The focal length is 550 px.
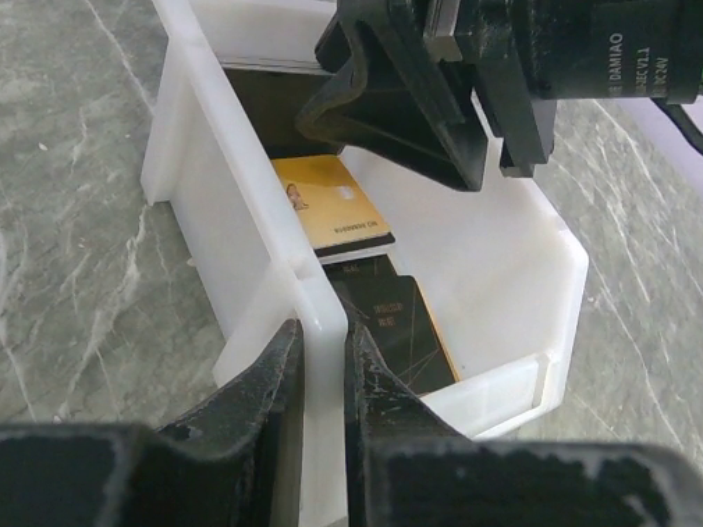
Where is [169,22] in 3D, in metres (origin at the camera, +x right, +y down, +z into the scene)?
(-0.059, -0.078, 0.177)

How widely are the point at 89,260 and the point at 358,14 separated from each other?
0.15 metres

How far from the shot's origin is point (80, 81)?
0.24 meters

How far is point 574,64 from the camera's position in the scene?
135mm

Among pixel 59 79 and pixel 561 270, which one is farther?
pixel 59 79

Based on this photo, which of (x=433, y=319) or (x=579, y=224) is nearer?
(x=433, y=319)

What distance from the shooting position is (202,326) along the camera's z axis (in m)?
0.22

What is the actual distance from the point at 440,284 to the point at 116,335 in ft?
0.46

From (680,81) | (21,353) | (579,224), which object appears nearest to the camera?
(680,81)

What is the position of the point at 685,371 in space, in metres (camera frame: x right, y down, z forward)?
(0.230, 0.075, 0.371)

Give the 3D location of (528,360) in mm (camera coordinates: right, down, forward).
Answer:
(66, 37, 204)

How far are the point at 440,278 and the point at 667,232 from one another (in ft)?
0.97

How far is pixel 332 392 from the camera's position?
141 mm

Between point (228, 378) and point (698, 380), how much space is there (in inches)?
13.26

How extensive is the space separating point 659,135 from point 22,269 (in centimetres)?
55.2

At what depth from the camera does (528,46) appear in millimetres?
132

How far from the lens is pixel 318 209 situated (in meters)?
0.24

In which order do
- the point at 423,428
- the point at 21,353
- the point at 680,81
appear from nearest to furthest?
1. the point at 423,428
2. the point at 680,81
3. the point at 21,353

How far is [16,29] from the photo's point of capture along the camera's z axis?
0.24 metres

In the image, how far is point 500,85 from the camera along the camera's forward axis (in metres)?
0.14

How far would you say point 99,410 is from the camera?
18.7 cm

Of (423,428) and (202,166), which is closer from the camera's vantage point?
(423,428)

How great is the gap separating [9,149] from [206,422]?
0.18m
